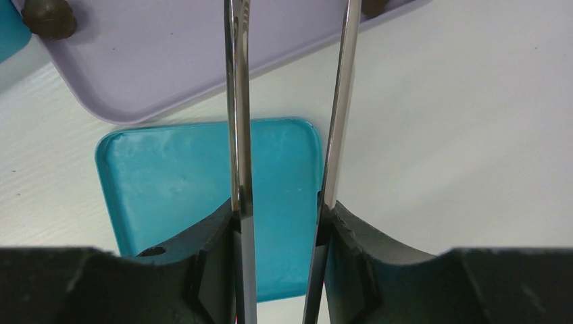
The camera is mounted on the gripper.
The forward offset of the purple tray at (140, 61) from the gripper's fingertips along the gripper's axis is 119 millimetres.
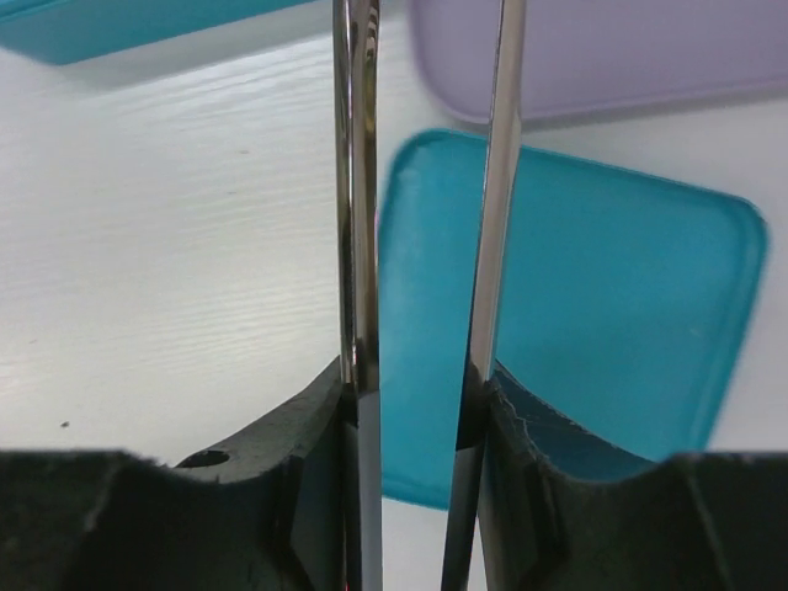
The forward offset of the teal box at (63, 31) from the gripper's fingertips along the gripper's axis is 144 millimetres.
